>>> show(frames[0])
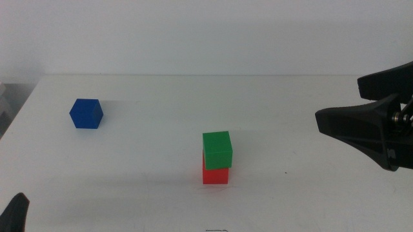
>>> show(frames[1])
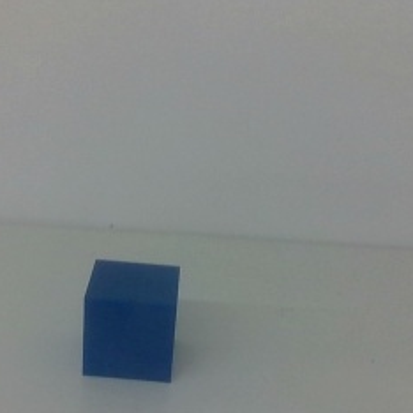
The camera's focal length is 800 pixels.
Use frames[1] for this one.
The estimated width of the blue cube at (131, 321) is 51 millimetres.
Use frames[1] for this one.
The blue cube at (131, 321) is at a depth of 441 millimetres.
